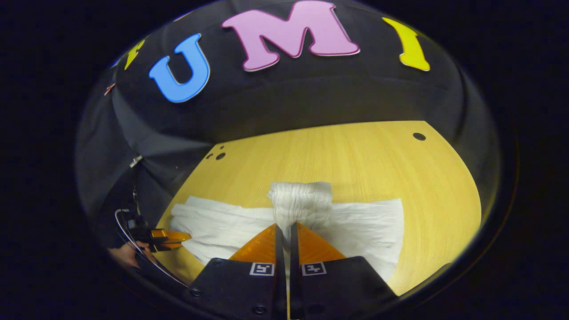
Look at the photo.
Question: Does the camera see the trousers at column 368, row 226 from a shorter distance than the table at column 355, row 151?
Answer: Yes

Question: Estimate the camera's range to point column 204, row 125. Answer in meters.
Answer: The depth is 0.641 m.

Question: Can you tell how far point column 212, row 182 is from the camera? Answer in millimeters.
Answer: Roughly 541 mm from the viewpoint.

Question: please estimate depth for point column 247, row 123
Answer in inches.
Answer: Roughly 24.8 in from the viewpoint.

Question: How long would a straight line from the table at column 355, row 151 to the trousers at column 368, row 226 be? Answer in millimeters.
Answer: About 278 mm apart.

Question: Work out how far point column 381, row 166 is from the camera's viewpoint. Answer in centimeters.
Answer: 33.0 cm from the camera.

